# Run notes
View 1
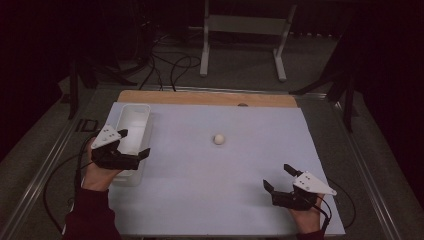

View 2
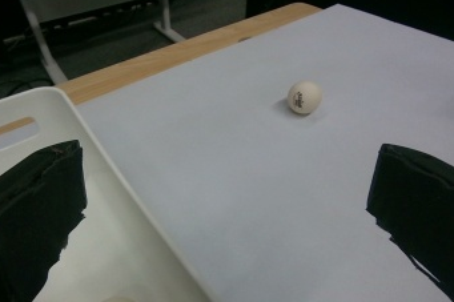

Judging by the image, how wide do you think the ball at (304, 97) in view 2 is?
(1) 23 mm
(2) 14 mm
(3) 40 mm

(3) 40 mm

